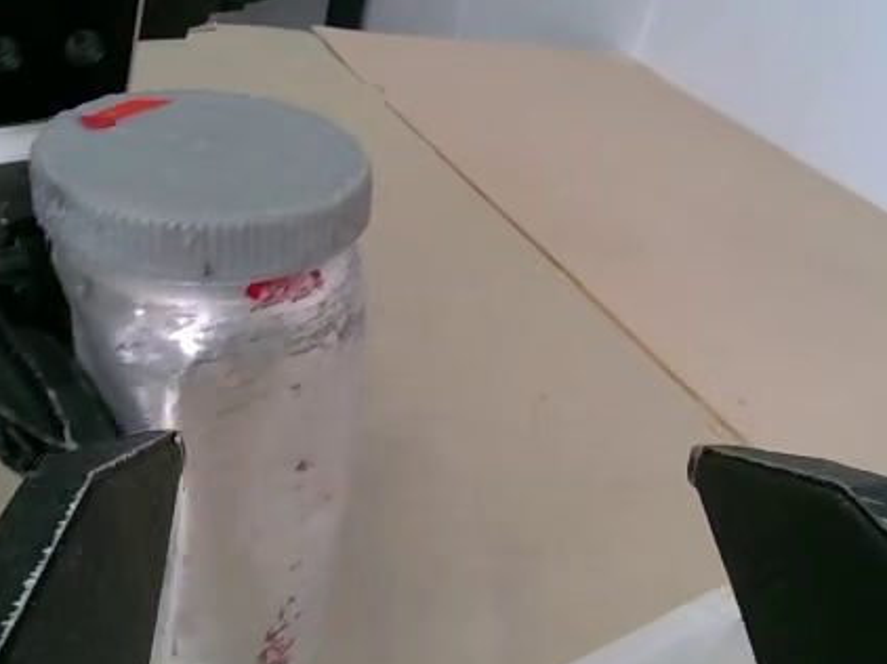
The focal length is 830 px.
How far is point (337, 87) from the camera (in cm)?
70.8
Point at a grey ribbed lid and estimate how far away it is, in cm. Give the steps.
Location: (186, 185)
Edges: (32, 185), (368, 185)
Size in the image = 368 - 32 = 336 px
Physical size: about 5.8 cm
Depth = focal length * physical size / size in the image = 830 * 5.8 / 336 = 14.3 cm
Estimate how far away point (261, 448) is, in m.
0.155
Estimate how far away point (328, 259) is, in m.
0.142
